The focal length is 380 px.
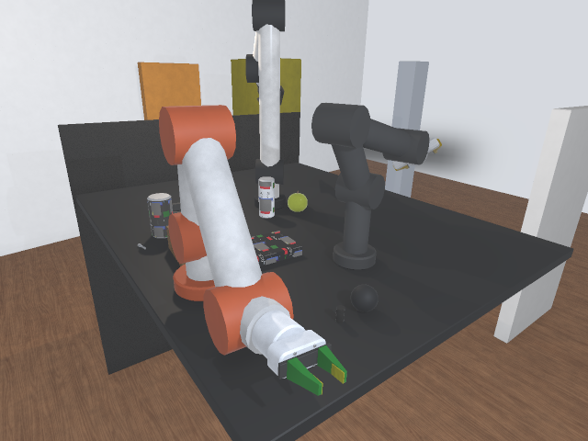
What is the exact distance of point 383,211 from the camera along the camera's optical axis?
137.0 cm

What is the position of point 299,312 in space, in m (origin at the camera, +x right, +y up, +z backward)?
(0.012, -0.191, -0.784)

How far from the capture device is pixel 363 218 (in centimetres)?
92.9

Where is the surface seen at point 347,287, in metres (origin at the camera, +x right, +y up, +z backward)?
(0.125, -0.155, -0.882)

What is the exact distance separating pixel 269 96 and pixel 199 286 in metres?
0.704

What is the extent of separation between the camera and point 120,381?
1.762 m

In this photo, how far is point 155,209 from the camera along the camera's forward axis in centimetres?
107.8

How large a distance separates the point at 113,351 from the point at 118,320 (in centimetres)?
16.3

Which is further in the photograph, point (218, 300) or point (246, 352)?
point (246, 352)

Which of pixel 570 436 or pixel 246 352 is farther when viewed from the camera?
pixel 570 436

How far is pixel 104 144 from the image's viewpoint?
148.7cm

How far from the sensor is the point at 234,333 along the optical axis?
1.897 feet

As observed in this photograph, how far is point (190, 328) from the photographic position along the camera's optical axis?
73.0 centimetres

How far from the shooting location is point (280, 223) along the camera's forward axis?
1243mm

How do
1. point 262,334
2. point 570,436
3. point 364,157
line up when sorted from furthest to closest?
point 570,436, point 364,157, point 262,334

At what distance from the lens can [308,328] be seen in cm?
73.7

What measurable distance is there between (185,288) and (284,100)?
153.0 cm

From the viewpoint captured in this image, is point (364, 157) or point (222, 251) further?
point (364, 157)

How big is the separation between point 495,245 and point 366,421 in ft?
3.109

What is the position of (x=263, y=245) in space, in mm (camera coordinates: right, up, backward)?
(-83, -68, -1020)

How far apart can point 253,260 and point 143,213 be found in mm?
800

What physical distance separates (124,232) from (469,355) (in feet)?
5.835

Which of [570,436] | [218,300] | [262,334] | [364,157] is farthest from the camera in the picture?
[570,436]
